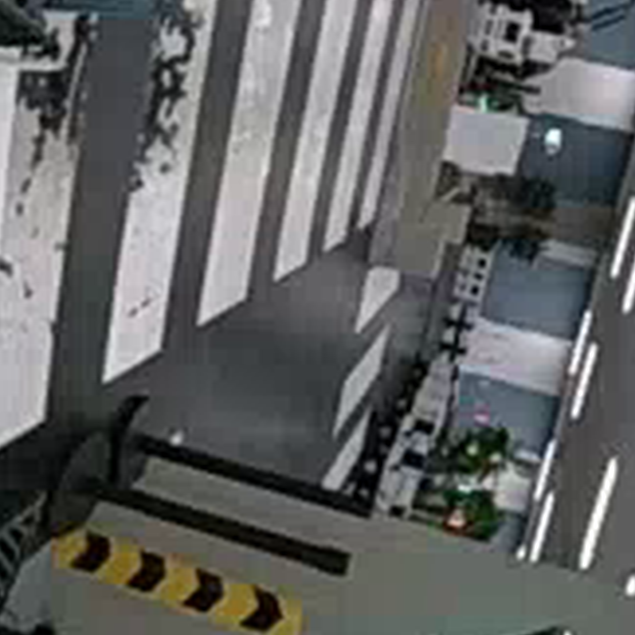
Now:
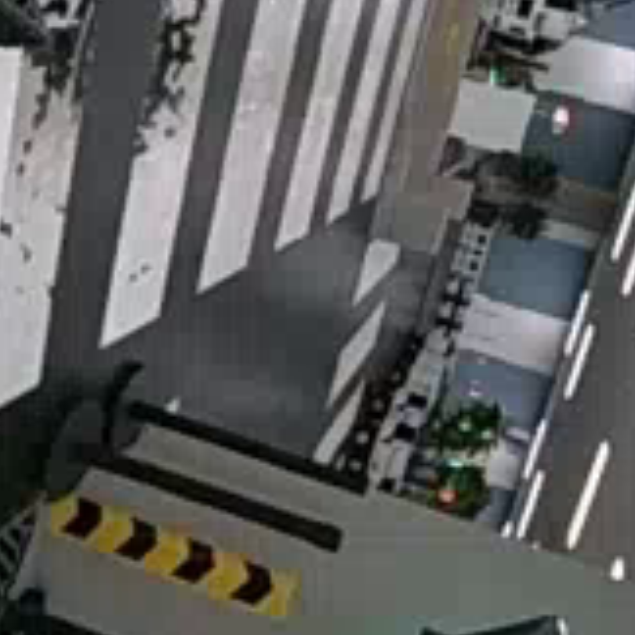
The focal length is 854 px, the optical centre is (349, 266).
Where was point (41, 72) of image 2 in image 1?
[36, 114]
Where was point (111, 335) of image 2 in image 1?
[114, 370]
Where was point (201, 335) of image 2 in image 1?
[204, 366]
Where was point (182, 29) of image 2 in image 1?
[172, 67]
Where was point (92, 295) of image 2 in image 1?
[93, 332]
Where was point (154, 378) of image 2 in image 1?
[159, 411]
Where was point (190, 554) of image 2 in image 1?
[199, 585]
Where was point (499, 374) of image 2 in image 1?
[505, 397]
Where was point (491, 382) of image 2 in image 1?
[497, 405]
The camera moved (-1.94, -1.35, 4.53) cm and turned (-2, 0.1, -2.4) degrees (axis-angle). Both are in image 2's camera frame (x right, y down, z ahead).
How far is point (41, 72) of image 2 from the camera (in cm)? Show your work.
Match in image 1: (36, 114)
Lens distortion: small
Without the rotation = (36, 114) rotated by (2, -0.1, 2.4) degrees = (39, 70)
Parallax in x = 39 - 41 = -2 px, too small to triangulate
Depth by eye ≈ 190.6 cm
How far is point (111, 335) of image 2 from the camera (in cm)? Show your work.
Match in image 1: (114, 370)
Lens distortion: small
Without the rotation = (114, 370) rotated by (2, -0.1, 2.4) degrees = (110, 330)
Parallax in y = 330 - 335 = -5 px, too small to triangulate
Depth by eye ≈ 270.1 cm
